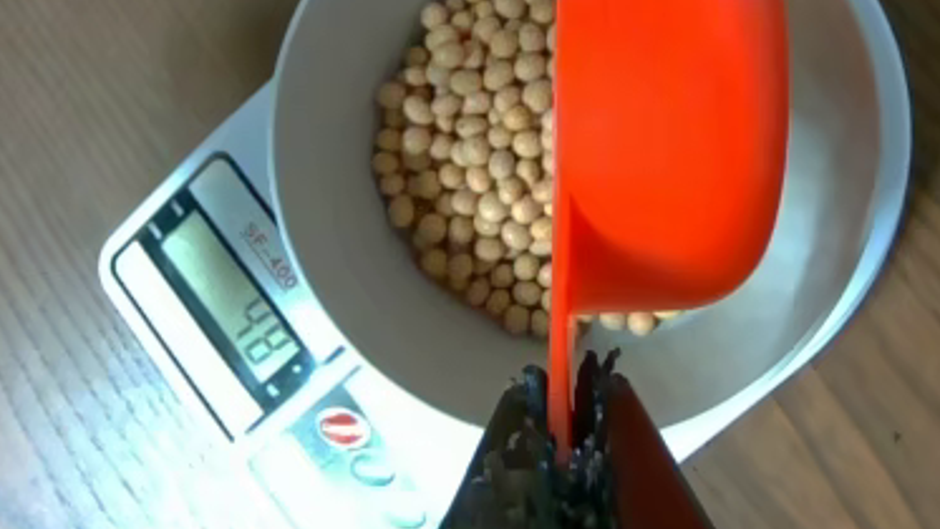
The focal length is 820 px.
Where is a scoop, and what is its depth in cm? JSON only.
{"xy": [671, 21], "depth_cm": 9.1}
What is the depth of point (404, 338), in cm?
16.9
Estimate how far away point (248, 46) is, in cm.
25.8
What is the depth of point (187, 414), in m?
0.255
